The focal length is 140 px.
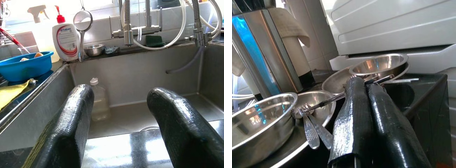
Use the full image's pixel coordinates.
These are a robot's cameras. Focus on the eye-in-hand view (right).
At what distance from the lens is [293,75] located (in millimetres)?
402

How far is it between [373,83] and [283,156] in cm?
15.5

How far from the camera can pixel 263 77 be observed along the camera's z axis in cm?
35.6

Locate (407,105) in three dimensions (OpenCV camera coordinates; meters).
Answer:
(0.097, 0.035, 0.215)

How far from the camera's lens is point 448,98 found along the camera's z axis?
305 mm

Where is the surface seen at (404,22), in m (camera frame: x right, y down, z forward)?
(0.142, -0.143, 0.335)

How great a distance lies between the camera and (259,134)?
0.539 ft

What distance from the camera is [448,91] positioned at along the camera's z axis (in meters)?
0.316

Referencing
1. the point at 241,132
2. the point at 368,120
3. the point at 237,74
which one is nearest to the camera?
the point at 368,120

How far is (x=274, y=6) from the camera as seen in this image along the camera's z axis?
1.355ft

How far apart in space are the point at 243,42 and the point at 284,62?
0.101m

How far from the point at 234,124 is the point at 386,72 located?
0.865 ft

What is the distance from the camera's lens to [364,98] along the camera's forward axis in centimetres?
6.9

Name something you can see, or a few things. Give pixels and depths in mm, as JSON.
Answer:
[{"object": "steel bowl", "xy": [256, 119], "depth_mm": 236}]

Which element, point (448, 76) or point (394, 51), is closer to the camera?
point (448, 76)

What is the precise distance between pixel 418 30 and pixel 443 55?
0.076 m

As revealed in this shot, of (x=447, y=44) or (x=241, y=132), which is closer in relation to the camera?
(x=241, y=132)

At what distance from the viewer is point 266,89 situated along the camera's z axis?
0.367 metres
